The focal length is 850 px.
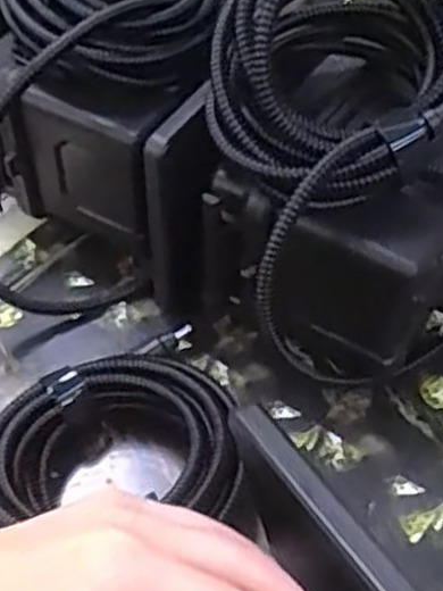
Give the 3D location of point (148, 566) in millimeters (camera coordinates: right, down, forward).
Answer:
(-20, 74, 226)

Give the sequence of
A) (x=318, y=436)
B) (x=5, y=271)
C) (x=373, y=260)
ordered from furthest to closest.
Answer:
(x=5, y=271) > (x=318, y=436) > (x=373, y=260)

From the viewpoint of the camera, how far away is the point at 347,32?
43.4cm

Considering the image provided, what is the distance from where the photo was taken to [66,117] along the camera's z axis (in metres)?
0.436

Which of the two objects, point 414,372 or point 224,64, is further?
point 414,372

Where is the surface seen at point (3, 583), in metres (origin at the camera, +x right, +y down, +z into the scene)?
(-0.061, 0.081, 0.231)

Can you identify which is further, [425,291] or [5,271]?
[5,271]

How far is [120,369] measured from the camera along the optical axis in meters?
0.410

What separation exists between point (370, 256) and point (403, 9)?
0.420ft

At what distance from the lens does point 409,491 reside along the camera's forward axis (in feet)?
1.320

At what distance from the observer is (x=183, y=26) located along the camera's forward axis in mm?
434

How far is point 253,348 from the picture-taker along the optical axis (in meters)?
0.458

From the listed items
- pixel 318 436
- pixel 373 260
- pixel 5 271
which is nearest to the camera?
pixel 373 260

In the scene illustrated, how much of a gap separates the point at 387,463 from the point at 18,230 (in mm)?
258

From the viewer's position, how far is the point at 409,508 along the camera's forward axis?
0.397m

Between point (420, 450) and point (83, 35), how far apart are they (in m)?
0.254

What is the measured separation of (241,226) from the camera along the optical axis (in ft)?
1.334

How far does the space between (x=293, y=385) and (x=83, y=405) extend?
111 mm

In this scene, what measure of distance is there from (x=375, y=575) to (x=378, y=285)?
175 millimetres

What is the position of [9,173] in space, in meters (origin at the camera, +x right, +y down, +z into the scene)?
(-0.116, -0.065, 0.474)

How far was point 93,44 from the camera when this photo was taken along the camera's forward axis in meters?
0.414

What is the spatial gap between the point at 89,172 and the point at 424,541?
10.30 inches
